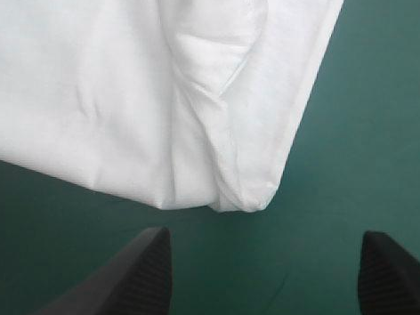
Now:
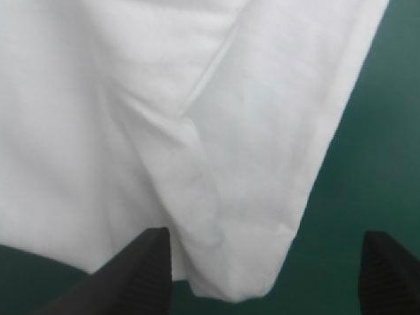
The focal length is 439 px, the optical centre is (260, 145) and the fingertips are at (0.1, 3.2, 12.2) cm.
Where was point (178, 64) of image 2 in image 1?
[221, 68]
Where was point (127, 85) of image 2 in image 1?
[195, 77]
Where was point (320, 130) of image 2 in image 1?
[290, 123]
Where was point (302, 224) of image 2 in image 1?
[281, 180]
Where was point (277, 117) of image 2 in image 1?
[266, 115]
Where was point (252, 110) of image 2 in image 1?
[252, 112]
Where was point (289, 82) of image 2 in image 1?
[273, 96]
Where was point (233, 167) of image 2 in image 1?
[242, 147]
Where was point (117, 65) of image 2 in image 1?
[191, 67]
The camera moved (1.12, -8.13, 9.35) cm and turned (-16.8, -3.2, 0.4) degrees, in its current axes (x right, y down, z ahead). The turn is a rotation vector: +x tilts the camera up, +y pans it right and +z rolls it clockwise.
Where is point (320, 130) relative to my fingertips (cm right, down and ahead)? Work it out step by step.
Match in image 1: (290, 123)
Lens distortion: small
Without the rotation = (290, 123) rotated by (16.8, 3.2, -0.4) degrees = (317, -13)
Shift in y = -13 - 130 = -143 px
Pixels from centre = -13 - 145 = -158 px
Depth = (focal length · move down - pixels from centre · move ahead) / shift = (439 · (-8.13) - (-158) · 9.35) / (-143) = (-3569.07 - (-1477.3)) / (-143) = -2091.77 / (-143) = 14.6 cm
Right of the camera = (x - centre x) · depth / focal length = (320 - 260) · 14.6 / 439 = 2.0 cm
Down from the camera = (y - centre y) · depth / focal length = (130 - 145) · 14.6 / 439 = -0.5 cm
From the fingertips = (right, down, depth) - fingertips = (2.0, -0.5, 14.6) - (0.1, 3.2, 12.2) = (1.9, -3.7, 2.4) cm
Between the fingers? no
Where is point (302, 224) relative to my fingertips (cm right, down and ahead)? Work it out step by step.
Match in image 1: (281, 180)
Lens distortion: small
Without the rotation = (281, 180) rotated by (16.8, 3.2, -0.4) degrees = (306, 49)
Shift in y = 49 - 224 = -175 px
Pixels from centre = 49 - 145 = -96 px
Depth = (focal length · move down - pixels from centre · move ahead) / shift = (439 · (-8.13) - (-96) · 9.35) / (-175) = (-3569.07 - (-897.6)) / (-175) = -2671.47 / (-175) = 15.3 cm
Right of the camera = (x - centre x) · depth / focal length = (302 - 260) · 15.3 / 439 = 1.5 cm
Down from the camera = (y - centre y) · depth / focal length = (224 - 145) · 15.3 / 439 = 2.8 cm
From the fingertips = (right, down, depth) - fingertips = (1.5, 2.8, 15.3) - (0.1, 3.2, 12.2) = (1.4, -0.4, 3.1) cm
Between the fingers? no
